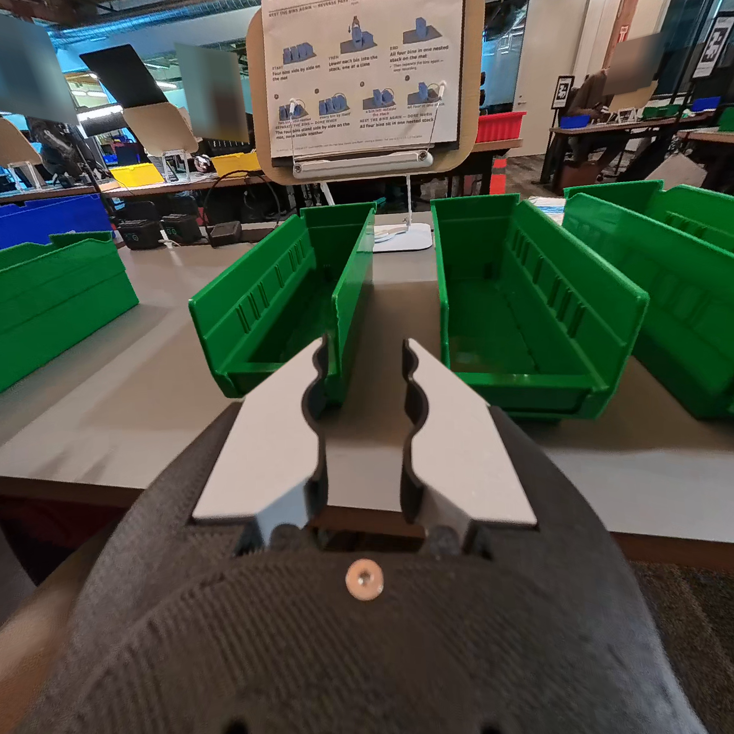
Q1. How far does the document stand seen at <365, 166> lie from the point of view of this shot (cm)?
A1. 46.2 cm

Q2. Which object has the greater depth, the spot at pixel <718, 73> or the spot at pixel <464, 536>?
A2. The spot at pixel <718, 73>

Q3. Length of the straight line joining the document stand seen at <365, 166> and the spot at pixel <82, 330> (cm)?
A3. 44.3 cm

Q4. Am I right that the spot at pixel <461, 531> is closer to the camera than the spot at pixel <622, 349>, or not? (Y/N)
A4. Y

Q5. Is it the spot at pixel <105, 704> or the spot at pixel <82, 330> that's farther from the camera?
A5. The spot at pixel <82, 330>

